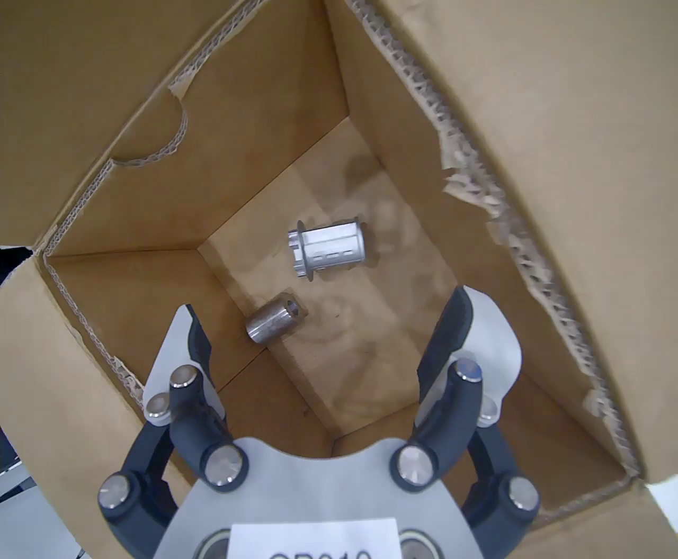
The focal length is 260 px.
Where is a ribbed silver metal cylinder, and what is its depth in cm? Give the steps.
Position in the image: (281, 313)
Opposite edges: (249, 335), (297, 303)
Size in pixels = √((297 - 249)² + (335 - 303)²) = 58 px
Physical size ≈ 5.7 cm
Depth = focal length · physical size / size in pixels = 260 · 5.7 / 58 = 25.6 cm
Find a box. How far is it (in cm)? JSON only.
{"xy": [189, 133], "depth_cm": 14.3}
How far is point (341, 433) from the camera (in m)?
0.305
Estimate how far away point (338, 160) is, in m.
0.244
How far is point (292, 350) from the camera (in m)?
0.294
